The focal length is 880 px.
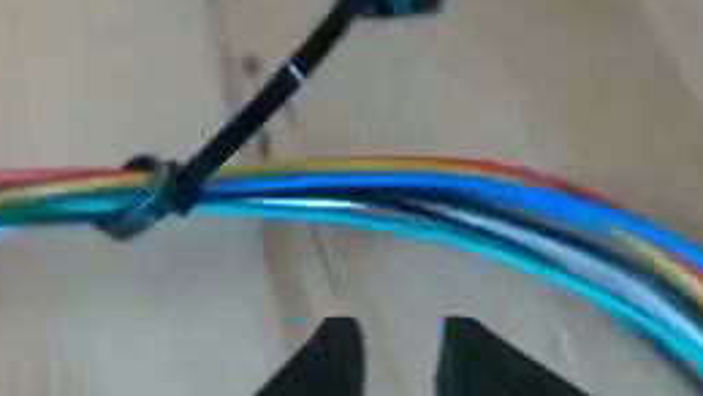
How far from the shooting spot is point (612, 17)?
0.205 m

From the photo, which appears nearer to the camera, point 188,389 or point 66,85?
point 188,389

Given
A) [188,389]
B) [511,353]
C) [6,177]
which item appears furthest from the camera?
[6,177]

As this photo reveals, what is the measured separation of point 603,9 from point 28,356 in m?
0.149

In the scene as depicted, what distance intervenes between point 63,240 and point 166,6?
66 mm

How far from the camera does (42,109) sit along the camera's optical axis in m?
0.207

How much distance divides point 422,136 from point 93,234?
7.5 centimetres

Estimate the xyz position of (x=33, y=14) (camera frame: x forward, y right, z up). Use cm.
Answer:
(22.2, -8.2, 4.7)

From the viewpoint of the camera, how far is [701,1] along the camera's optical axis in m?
0.204

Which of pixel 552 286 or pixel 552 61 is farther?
pixel 552 61

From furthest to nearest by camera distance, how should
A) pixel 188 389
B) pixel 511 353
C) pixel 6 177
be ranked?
1. pixel 6 177
2. pixel 188 389
3. pixel 511 353

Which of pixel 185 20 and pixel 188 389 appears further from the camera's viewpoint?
pixel 185 20

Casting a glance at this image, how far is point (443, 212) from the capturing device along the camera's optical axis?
7.16 inches

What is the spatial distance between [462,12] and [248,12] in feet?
0.170

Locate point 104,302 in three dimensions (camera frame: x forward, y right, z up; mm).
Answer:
(183, -52, -22)

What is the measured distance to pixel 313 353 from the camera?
9.1 centimetres

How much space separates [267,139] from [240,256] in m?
0.029

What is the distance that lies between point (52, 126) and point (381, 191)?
0.081m

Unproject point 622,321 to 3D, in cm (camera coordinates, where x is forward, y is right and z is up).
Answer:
(16.8, 5.1, -2.3)

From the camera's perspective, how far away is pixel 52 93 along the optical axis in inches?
8.26

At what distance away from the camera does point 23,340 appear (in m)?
0.180

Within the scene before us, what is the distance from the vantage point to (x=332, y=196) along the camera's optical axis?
18.5 cm

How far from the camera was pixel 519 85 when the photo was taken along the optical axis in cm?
19.8
